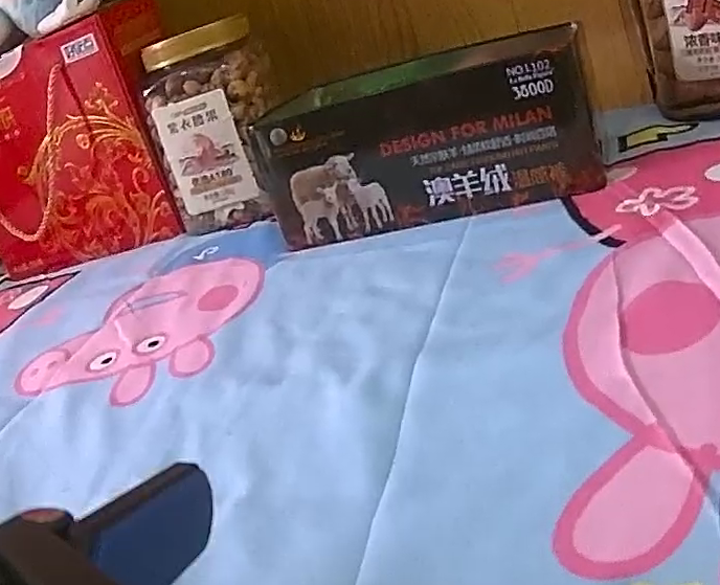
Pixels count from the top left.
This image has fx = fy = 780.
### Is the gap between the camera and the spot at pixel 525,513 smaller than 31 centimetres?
yes

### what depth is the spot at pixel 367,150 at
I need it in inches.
~16.7 inches

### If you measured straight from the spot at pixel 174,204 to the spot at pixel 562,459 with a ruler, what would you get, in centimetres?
~43.2 centimetres

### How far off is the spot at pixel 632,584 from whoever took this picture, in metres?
~0.179 metres

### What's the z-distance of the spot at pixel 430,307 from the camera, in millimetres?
~339 millimetres

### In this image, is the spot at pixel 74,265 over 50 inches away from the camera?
no

